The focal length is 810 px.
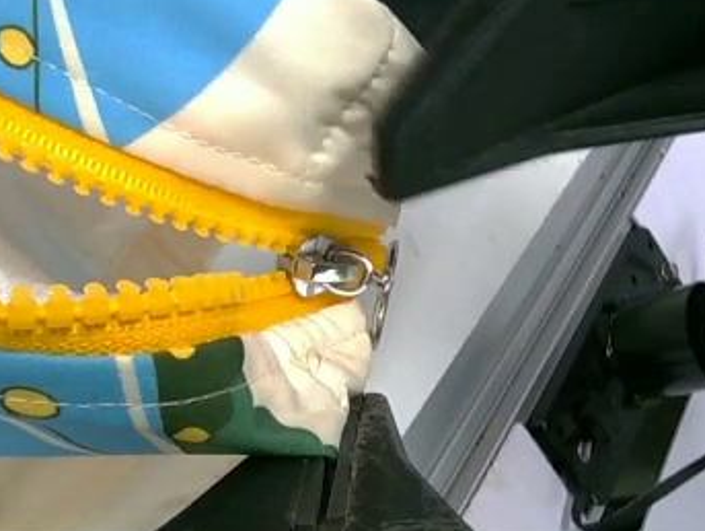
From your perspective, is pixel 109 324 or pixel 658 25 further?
pixel 658 25

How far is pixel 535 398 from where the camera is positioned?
0.432 metres

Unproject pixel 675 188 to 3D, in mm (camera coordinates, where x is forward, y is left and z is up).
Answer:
(612, -246, 58)

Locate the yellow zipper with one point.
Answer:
[19, 301]

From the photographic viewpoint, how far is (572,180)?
528 mm

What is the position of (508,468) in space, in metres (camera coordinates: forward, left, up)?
(0.406, -0.080, -0.104)

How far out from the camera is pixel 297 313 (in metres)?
0.115

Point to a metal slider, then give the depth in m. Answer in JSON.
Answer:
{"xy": [334, 266], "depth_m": 0.118}

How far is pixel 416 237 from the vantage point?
1.356ft

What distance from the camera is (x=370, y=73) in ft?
0.374

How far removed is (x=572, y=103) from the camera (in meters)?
0.125

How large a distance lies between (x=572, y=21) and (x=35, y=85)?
0.239 feet

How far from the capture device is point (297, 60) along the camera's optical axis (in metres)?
0.111

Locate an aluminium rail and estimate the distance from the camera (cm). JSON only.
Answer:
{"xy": [533, 332], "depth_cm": 45.1}

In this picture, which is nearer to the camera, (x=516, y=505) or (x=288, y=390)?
(x=288, y=390)

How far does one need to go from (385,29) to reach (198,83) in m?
0.027

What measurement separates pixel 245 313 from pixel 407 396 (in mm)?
278

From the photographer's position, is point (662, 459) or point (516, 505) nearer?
point (516, 505)

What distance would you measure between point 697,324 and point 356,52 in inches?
14.94

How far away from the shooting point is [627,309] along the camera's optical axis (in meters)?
0.474
